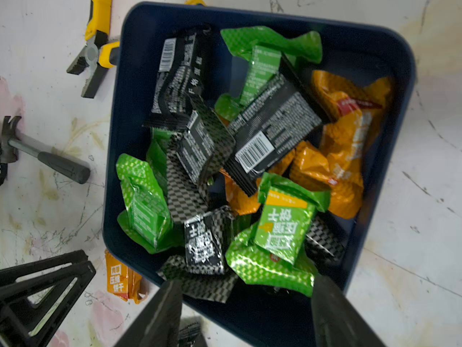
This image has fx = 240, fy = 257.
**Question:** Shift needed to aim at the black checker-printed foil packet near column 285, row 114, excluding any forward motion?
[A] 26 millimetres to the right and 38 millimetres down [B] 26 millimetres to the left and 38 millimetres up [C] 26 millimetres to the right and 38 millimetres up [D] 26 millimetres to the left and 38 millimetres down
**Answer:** [C]

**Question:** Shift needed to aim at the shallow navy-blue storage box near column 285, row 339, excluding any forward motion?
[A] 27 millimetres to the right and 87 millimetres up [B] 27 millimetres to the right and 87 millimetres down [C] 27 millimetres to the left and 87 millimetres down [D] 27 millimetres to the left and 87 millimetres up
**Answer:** [B]

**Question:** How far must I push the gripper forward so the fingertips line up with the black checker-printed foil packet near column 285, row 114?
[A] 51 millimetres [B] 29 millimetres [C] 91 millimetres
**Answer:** [C]

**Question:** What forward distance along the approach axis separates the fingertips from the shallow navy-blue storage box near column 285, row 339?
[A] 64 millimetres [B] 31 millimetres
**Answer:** [B]

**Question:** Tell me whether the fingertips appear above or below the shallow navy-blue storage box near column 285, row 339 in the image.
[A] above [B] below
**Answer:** [A]

